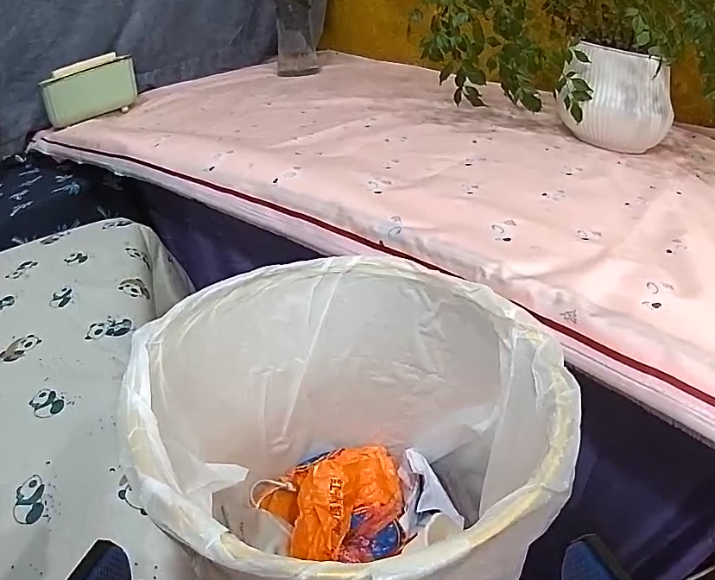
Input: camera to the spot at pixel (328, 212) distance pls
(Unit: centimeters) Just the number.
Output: 43
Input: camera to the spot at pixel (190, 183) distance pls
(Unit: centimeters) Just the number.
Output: 55
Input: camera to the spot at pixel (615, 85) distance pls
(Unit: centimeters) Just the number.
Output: 56
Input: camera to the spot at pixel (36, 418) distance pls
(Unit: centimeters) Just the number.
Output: 28
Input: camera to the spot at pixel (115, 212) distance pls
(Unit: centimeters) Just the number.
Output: 88
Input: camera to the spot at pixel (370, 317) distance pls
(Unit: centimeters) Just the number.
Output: 40
